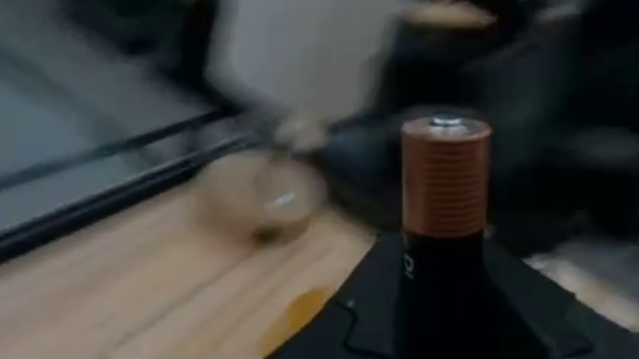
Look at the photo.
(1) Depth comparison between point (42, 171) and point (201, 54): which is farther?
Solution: point (201, 54)
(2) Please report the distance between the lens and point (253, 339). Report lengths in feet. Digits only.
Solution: 1.5
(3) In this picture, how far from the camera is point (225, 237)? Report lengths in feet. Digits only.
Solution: 1.8
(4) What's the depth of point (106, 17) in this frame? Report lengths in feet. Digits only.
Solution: 9.0
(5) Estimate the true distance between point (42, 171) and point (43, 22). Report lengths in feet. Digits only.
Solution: 4.2
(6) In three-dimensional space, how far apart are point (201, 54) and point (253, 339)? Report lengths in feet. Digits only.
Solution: 7.2
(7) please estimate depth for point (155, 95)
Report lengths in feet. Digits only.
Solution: 8.1
